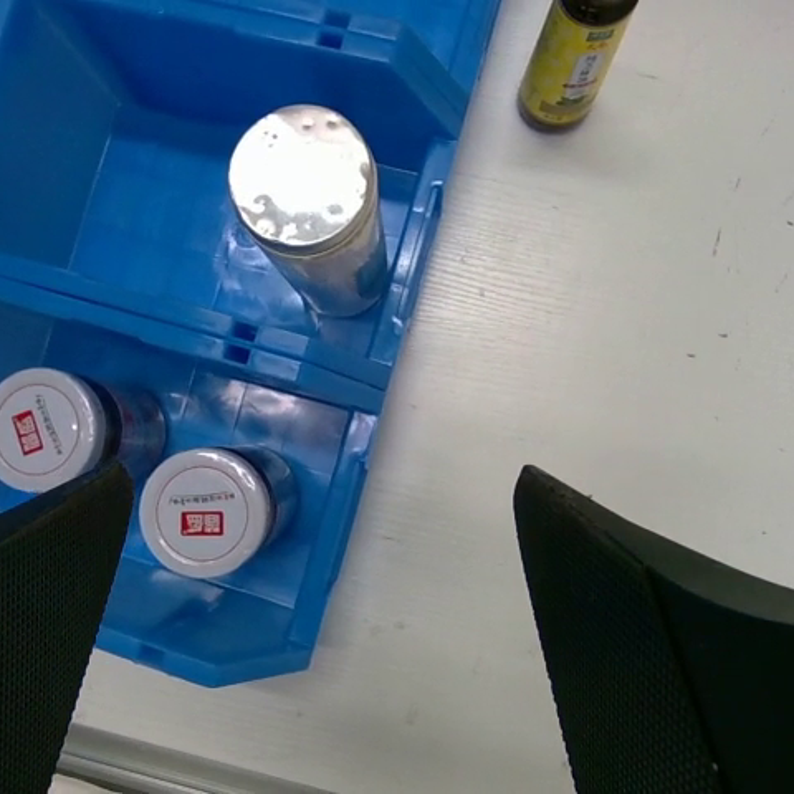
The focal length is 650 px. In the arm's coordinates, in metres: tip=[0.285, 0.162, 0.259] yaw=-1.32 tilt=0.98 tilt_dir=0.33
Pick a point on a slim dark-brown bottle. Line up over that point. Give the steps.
Slim dark-brown bottle: pixel (581, 37)
Where the gripper would land: (384, 469)
Offset right in the picture ~ 0.099 m
Offset up in the picture ~ 0.207 m
Picture right, in the arm's axes = (cos(yaw), sin(yaw)) = (cos(-1.32), sin(-1.32)) = (0.248, -0.969)
Picture up, in the arm's axes = (-sin(yaw), cos(yaw)) = (0.969, 0.248)
Move = offset right * picture right + offset up * picture up = 0.099 * (0.248, -0.969) + 0.207 * (0.969, 0.248) = (0.225, -0.045) m
Target = tip + move = (0.285, 0.162) + (0.225, -0.045) = (0.510, 0.117) m
Length of the move = sqrt(0.225**2 + (-0.045)**2) = 0.229 m
Lined up already (within 0.02 m)? 0.229 >= 0.02, so no
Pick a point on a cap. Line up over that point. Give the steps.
Cap: pixel (43, 422)
Where the gripper would land: (384, 469)
Offset right in the picture ~ -0.159 m
Offset up in the picture ~ 0.022 m
Picture right, in the arm's axes = (cos(yaw), sin(yaw)) = (cos(-1.32), sin(-1.32)) = (0.248, -0.969)
Picture up, in the arm's axes = (-sin(yaw), cos(yaw)) = (0.969, 0.248)
Move = offset right * picture right + offset up * picture up = -0.159 * (0.248, -0.969) + 0.022 * (0.969, 0.248) = (-0.018, 0.160) m
Target = tip + move = (0.285, 0.162) + (-0.018, 0.160) = (0.267, 0.322) m
Length of the move = sqrt((-0.018)**2 + 0.160**2) = 0.161 m
Lined up already (within 0.02 m)? 0.161 >= 0.02, so no
